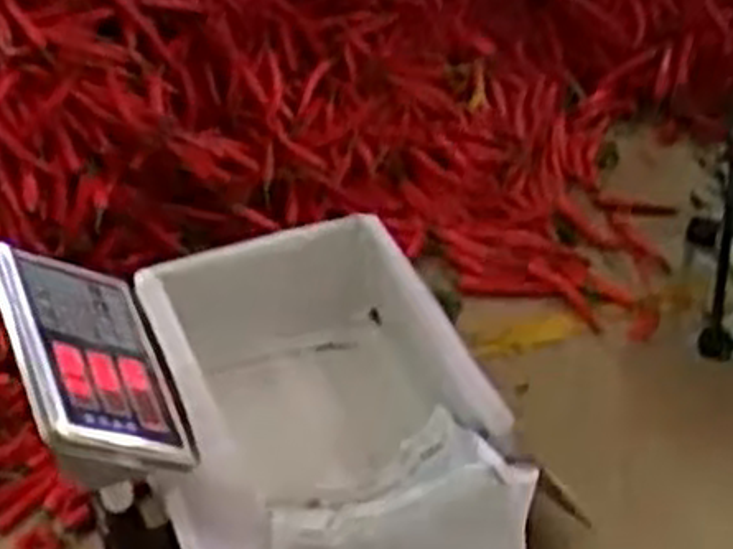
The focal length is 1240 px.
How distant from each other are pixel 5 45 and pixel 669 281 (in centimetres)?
91.2

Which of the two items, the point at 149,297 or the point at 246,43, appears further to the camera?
the point at 246,43

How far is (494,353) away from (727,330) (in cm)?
30.8

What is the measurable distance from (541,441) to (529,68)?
0.752 m

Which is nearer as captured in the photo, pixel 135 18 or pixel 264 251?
pixel 264 251

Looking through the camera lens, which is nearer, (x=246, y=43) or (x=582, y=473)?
(x=582, y=473)

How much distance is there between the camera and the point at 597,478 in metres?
1.461

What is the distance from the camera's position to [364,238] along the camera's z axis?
4.445 feet

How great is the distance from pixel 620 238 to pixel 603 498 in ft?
1.424

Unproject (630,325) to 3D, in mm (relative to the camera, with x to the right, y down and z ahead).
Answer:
(348, 68, 1638)

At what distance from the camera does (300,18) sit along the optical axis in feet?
6.096

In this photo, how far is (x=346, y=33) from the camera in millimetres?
1931

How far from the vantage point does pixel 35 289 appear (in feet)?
3.532

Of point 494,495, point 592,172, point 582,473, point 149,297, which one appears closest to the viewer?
point 494,495

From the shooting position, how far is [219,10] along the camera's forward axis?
1.788 metres

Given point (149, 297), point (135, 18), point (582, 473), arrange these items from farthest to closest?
point (135, 18), point (582, 473), point (149, 297)

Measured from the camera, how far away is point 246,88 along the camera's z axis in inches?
68.68

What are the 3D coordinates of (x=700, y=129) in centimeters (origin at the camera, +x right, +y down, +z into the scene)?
(49.9, -21.6, 186.1)

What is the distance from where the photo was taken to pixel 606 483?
145.5cm

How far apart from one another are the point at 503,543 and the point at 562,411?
1.468 ft

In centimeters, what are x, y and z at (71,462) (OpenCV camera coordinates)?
(-24.9, 15.9, 103.7)

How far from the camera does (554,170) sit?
1.919 meters

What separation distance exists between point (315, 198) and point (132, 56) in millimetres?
319
